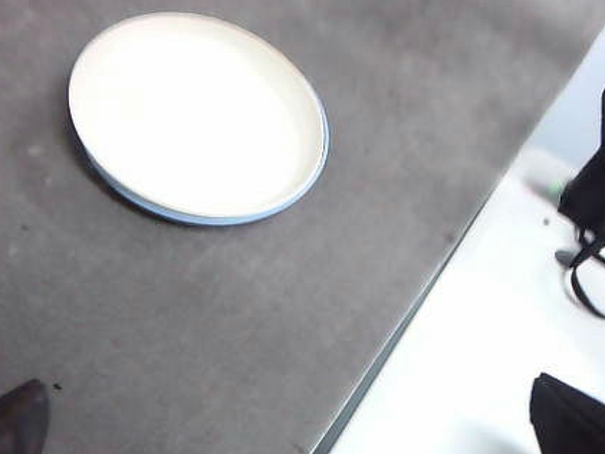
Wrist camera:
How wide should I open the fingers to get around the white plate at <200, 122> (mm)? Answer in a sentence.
Side to side, the width of the white plate at <200, 122> is about 200 millimetres.
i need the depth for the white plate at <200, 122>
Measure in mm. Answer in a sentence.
The camera is separated from the white plate at <200, 122> by 542 millimetres.
